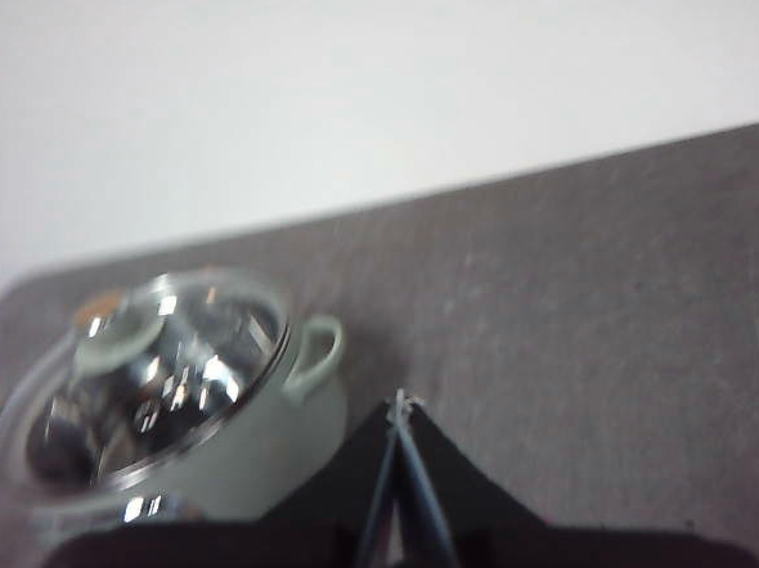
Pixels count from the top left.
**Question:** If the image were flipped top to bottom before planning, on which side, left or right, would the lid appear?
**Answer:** left

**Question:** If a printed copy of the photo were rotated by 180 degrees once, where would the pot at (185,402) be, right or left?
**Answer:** right

